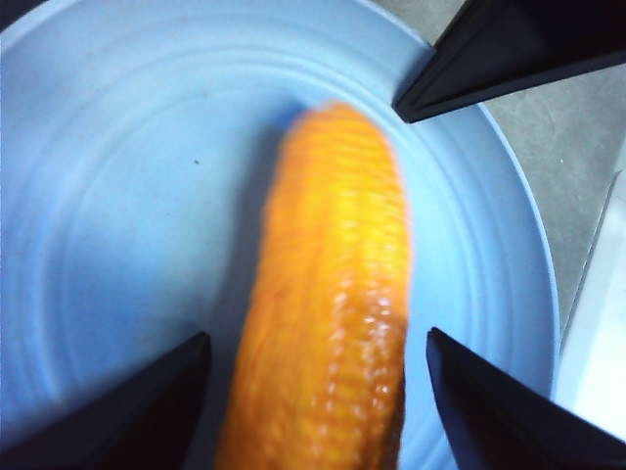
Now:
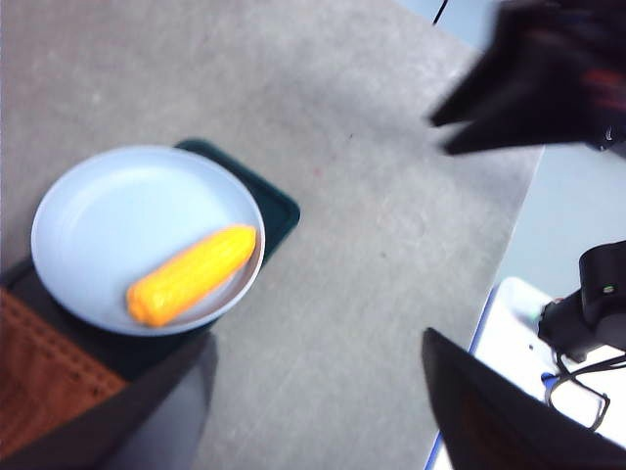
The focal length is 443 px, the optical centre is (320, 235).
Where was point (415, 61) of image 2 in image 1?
out of view
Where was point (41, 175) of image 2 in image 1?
out of view
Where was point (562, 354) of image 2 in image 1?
out of view
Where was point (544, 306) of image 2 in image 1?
out of view
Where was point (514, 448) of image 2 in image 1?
on the gripper
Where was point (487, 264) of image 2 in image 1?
[608, 147]
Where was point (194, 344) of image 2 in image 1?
on the gripper
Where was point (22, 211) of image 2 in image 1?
out of view
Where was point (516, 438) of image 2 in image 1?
on the gripper
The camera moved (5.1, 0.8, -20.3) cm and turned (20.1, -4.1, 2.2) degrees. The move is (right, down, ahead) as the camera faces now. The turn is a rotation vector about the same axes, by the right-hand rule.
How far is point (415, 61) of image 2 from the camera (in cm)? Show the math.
In image 1: out of view, so can't triangulate
Estimated depth ≈ 75.4 cm
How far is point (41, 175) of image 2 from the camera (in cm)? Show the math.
In image 1: out of view, so can't triangulate
Estimated depth ≈ 45.1 cm
